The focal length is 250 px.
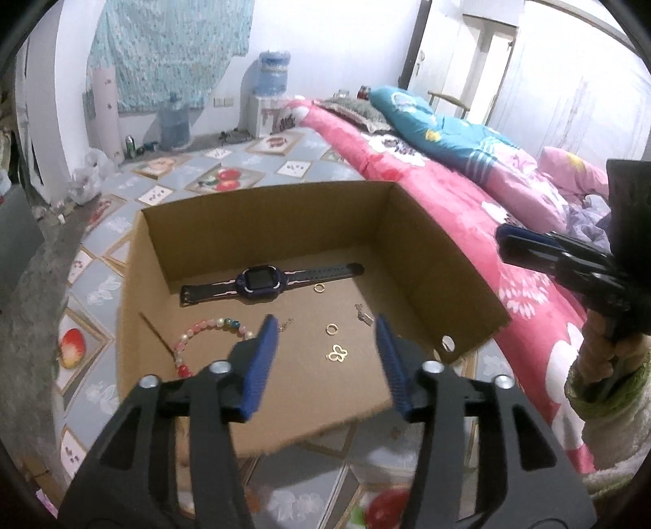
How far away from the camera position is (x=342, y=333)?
27.5cm

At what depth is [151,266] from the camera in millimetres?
206

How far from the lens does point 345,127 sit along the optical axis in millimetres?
677

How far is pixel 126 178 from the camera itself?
41.2 cm

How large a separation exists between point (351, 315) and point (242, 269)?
147 mm

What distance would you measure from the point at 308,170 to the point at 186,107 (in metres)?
1.763

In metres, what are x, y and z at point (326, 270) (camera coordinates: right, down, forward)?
(-0.001, 0.014, 0.328)

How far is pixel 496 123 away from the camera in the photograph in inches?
75.77

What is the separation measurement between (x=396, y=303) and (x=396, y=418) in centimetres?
15.0

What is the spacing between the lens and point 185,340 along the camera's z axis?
228 mm

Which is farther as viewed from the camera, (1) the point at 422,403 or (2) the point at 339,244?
(2) the point at 339,244

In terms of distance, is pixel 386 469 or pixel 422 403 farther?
pixel 386 469

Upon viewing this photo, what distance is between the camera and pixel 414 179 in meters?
0.510

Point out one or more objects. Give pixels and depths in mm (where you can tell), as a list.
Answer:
- beaded bracelet [204, 332]
- cardboard box [427, 252]: 276 mm
- butterfly charm [339, 353]: 258 mm
- gold ring [332, 328]
- dark smartwatch [261, 282]: 283 mm

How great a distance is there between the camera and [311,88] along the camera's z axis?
186.4 cm

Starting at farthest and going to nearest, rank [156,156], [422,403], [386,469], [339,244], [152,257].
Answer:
1. [156,156]
2. [339,244]
3. [152,257]
4. [386,469]
5. [422,403]

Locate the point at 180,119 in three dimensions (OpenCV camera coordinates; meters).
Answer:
(-1.160, -1.110, 1.500)

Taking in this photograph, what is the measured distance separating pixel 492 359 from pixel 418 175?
0.430 meters
